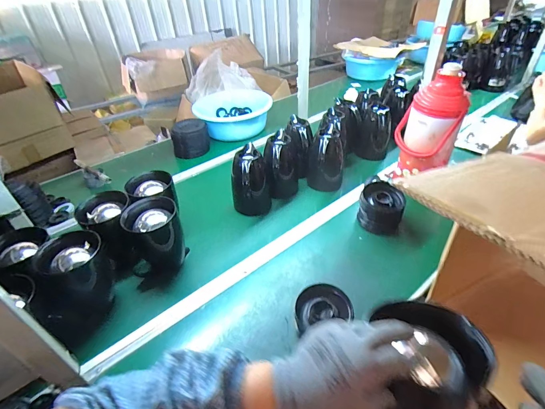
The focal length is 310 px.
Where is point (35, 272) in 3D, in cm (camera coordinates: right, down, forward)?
(-53.5, 15.4, 69.4)

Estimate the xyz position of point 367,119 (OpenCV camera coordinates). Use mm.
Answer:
(368, -326, 1183)

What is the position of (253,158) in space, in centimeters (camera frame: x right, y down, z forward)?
(-5.7, -13.8, 92.6)

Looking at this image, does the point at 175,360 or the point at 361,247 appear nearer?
the point at 175,360

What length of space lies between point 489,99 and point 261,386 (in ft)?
7.366

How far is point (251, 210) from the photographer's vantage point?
985 mm

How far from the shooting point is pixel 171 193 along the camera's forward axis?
0.867 meters

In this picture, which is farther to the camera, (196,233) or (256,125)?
(256,125)

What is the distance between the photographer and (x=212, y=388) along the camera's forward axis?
0.273 metres

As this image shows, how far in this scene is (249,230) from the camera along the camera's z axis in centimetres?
98.9

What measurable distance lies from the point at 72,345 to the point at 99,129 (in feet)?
4.675

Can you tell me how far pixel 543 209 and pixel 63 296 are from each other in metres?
0.833

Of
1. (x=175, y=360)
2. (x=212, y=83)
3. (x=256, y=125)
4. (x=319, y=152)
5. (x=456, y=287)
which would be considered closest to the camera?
(x=175, y=360)

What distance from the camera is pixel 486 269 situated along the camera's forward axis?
742 millimetres

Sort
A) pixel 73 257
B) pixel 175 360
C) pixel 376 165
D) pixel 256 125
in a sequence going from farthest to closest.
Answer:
pixel 256 125 → pixel 376 165 → pixel 73 257 → pixel 175 360

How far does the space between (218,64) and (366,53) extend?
980mm

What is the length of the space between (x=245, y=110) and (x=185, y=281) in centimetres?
105.5

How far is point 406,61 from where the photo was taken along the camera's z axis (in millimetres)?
2189

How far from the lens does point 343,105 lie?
1249 millimetres

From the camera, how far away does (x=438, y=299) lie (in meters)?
0.758

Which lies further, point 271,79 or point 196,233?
point 271,79

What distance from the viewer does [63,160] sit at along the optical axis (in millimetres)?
1731

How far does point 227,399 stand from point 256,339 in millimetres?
435
